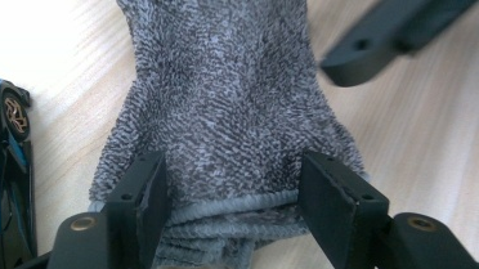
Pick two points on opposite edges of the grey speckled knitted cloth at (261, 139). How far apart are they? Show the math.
Actual size ≈ 8.8 cm
Edges: (108, 139), (352, 139)
Size in the image = 352 − 108 = 244 px
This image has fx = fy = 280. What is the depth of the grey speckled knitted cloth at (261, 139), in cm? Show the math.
Distance from the camera = focal length × actual size / size in the image = 280 × 8.8 / 244 = 10.1 cm
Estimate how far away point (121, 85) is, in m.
0.154
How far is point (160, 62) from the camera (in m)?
0.107
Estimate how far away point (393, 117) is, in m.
0.155
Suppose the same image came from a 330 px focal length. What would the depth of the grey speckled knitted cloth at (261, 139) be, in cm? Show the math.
Distance from the camera = focal length × actual size / size in the image = 330 × 8.8 / 244 = 11.9 cm
